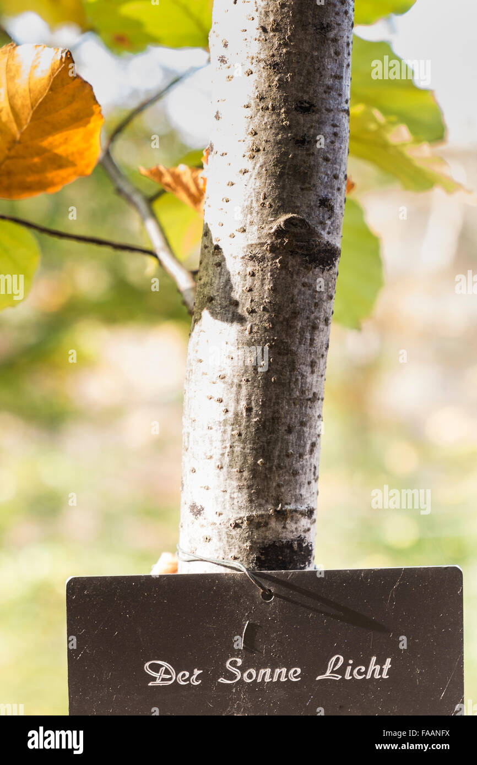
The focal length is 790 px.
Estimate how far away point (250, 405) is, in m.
0.23
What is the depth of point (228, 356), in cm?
23.0
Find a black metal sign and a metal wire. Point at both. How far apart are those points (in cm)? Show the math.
Black metal sign: at (269, 643), depth ~ 23.2 cm
Metal wire: at (226, 565), depth ~ 22.9 cm
Offset in the image plane ~ 2.7 cm
Depth offset = 23.2 - 22.9 = 0.3 cm
Straight-line distance = sqrt(offset in the image plane**2 + depth offset**2) = sqrt(2.7**2 + 0.3**2) = 2.7 cm
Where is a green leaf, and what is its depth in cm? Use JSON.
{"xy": [357, 269], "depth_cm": 32.3}
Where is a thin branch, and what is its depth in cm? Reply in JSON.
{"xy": [152, 230], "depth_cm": 28.0}
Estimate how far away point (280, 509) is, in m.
0.23
